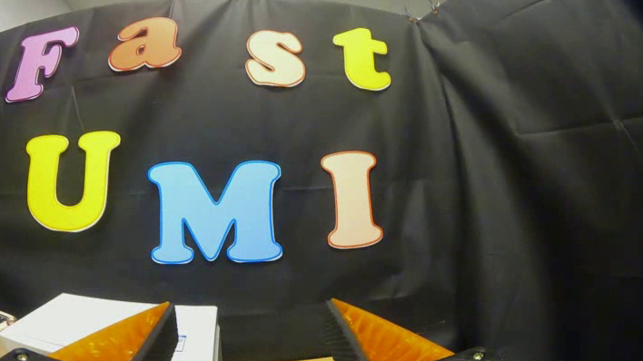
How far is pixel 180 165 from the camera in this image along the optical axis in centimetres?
68.1

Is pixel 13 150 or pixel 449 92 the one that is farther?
pixel 449 92

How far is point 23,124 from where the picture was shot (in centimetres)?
48.0

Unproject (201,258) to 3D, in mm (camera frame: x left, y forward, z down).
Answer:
(295, 660, 225)

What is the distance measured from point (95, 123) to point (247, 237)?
1.782 ft

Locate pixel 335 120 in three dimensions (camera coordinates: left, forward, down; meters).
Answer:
(-0.046, 0.839, -0.199)

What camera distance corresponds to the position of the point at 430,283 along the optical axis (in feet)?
2.687

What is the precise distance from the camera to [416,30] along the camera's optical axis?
40.98 inches

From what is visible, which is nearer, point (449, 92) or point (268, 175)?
point (268, 175)

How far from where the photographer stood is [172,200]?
66.1 cm

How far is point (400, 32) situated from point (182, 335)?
1308mm

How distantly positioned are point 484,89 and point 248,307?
1.011 meters

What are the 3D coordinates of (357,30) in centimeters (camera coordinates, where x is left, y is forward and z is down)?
(-16.9, 94.7, -62.4)

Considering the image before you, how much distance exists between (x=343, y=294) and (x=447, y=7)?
1.263m

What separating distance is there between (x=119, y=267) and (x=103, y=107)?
49.9 cm

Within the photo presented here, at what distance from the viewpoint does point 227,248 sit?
0.691 meters

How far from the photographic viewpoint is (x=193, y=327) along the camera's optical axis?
1.523 ft

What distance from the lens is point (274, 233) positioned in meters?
0.732

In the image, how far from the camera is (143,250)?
61.1 centimetres

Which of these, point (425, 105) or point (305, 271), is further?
point (425, 105)

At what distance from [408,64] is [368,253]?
0.758 m
